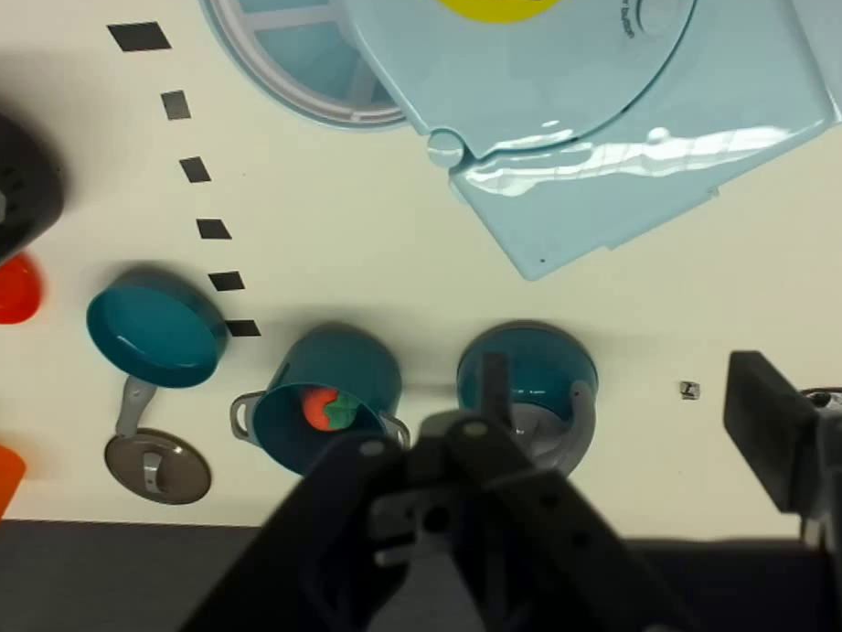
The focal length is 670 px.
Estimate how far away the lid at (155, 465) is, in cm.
67.0
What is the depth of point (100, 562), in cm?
115.4
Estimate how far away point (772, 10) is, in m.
0.231
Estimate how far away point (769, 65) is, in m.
0.241
